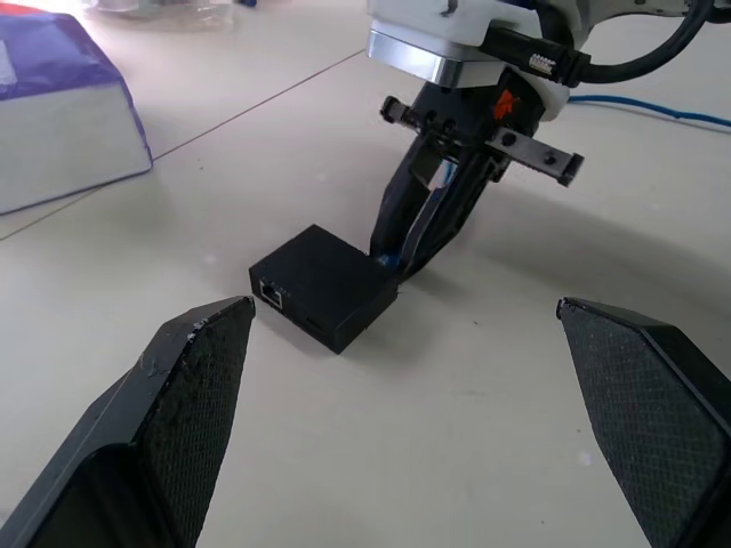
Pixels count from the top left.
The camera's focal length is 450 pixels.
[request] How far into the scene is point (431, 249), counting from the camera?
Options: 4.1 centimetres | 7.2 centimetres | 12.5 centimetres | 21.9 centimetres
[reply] 21.9 centimetres
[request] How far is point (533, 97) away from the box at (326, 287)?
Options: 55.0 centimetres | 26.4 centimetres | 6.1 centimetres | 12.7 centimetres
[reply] 12.7 centimetres
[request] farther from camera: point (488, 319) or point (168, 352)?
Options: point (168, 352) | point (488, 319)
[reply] point (488, 319)
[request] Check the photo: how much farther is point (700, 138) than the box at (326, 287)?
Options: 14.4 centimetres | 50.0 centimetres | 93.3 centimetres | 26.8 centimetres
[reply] 14.4 centimetres
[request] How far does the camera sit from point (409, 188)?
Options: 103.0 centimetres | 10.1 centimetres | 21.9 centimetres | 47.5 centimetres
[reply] 21.9 centimetres
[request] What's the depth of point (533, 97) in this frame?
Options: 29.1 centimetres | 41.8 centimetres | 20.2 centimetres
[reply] 20.2 centimetres
